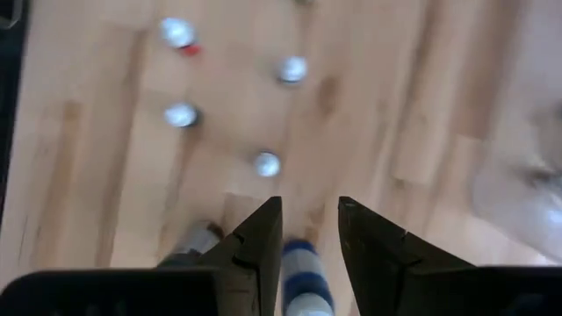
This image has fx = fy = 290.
Q1. Measure the sideways offset of the blue-banded bottle located at 299,286 from the jaws. (Unit: centimeters)
A1. Left by 0.2 cm.

Q2. Along the direction of approach, how far does the blue-banded bottle located at 299,286 lie ahead of the tips?
A: 4.6 cm
B: 9.4 cm
A2. A: 4.6 cm

Q3. In this camera frame, is the blue-banded bottle located at 299,286 above or below where the gripper is pointing, i.e. should it move up or down?
A: down
B: up
A3. A: down

